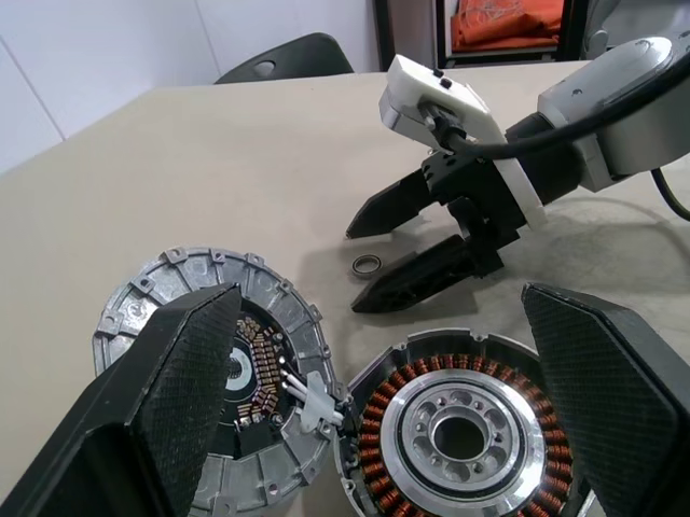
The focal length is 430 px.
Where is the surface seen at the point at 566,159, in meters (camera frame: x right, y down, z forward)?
(0.109, -0.049, 0.208)

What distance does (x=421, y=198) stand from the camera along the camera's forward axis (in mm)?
261

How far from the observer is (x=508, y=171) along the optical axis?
196 millimetres

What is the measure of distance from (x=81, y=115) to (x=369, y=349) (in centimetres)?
61.8

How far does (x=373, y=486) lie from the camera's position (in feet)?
0.459

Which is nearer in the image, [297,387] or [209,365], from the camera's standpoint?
[209,365]

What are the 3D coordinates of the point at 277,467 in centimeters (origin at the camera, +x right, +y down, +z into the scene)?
(-2.0, 6.2, 12.6)

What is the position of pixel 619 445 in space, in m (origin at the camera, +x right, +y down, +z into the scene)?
(0.044, 0.030, 0.068)

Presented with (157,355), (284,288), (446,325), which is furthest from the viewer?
(446,325)

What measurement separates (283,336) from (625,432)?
11.1 centimetres

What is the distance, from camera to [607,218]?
269 mm

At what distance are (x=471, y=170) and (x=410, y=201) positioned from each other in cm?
6.3

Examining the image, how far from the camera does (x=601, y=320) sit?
0.073 meters

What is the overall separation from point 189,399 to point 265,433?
2.60 inches

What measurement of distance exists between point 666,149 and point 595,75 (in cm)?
4.7

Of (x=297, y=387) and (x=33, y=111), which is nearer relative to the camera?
(x=297, y=387)

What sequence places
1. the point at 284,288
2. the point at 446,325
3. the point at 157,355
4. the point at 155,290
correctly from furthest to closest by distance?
the point at 446,325, the point at 284,288, the point at 155,290, the point at 157,355

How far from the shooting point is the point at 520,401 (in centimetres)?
15.6

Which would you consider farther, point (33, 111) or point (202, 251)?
point (33, 111)

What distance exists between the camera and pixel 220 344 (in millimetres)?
91

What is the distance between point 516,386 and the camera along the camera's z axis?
0.530ft

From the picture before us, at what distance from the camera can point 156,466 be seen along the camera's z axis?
0.061 m

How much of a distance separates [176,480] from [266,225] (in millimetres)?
269
